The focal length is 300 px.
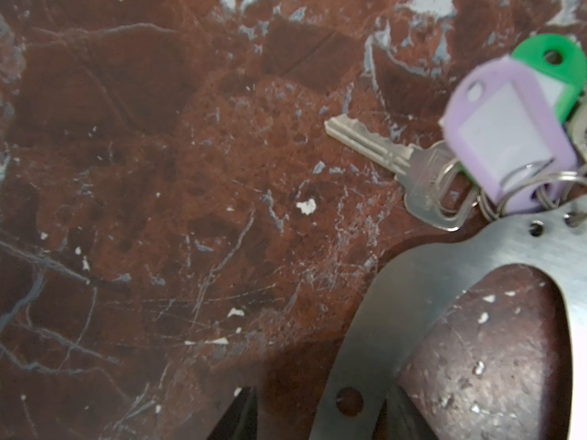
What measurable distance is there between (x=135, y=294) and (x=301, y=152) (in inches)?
3.05

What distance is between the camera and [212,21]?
112 mm

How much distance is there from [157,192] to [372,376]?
9.6cm

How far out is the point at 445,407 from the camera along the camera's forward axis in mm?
88

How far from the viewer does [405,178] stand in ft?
0.310

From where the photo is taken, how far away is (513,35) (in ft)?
0.296

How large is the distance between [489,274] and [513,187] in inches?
1.02

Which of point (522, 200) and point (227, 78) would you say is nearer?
point (522, 200)

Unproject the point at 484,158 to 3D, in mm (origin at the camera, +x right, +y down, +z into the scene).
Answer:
(52, -16, 78)

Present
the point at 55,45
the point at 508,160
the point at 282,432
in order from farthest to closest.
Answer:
the point at 55,45 → the point at 282,432 → the point at 508,160

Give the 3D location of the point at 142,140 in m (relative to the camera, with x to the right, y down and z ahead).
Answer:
(-0.054, -0.027, 0.116)

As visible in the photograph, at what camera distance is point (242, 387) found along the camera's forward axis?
0.103m

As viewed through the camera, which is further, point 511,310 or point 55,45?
point 55,45

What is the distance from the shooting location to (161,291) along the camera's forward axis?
0.112 metres

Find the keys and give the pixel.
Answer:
(380, 156)

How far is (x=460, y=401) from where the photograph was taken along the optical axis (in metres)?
0.087

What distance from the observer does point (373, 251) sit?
0.315 feet

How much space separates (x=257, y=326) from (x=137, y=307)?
46 mm
